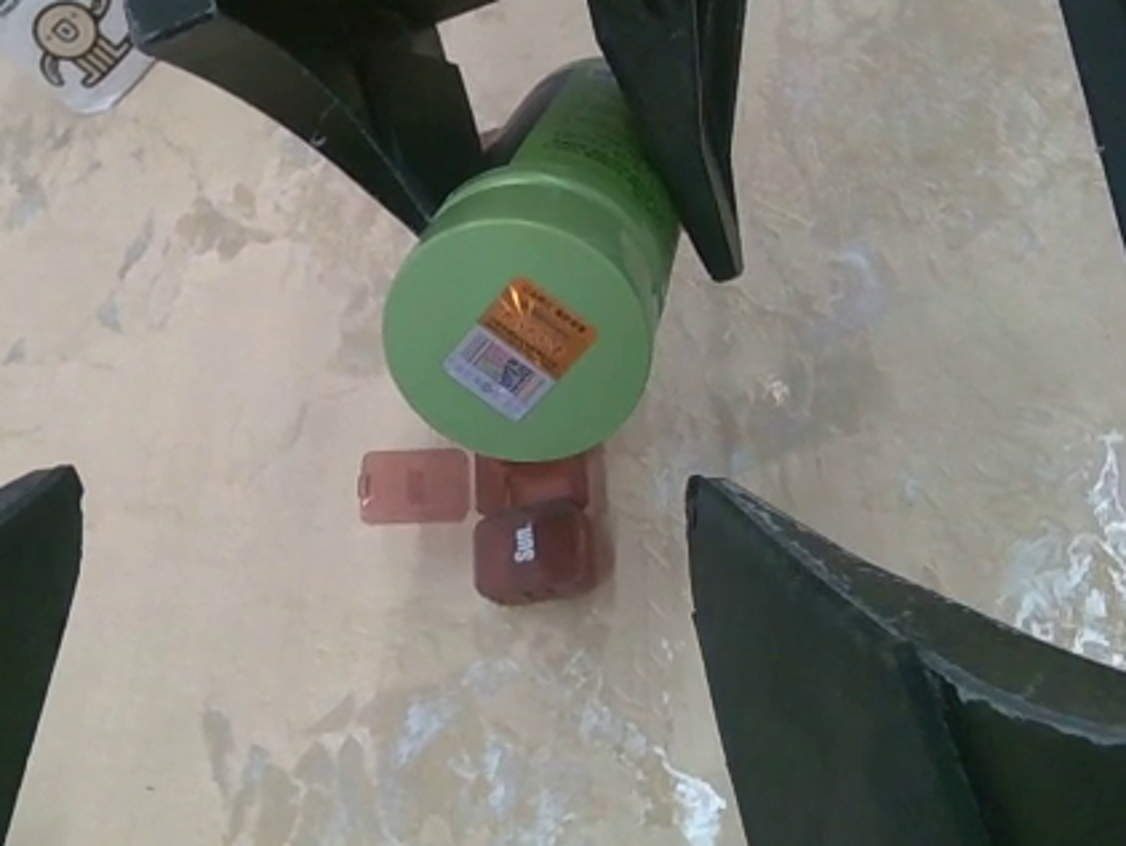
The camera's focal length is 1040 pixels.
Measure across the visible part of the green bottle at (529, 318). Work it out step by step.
Real size ≈ 6.9 cm
Edges: (440, 432), (649, 166)
Apparent size = sqrt((649 - 440)^2 + (432 - 166)^2) = 338 px
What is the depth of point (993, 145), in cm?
35.4
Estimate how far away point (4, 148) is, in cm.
69.3
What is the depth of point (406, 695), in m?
0.37
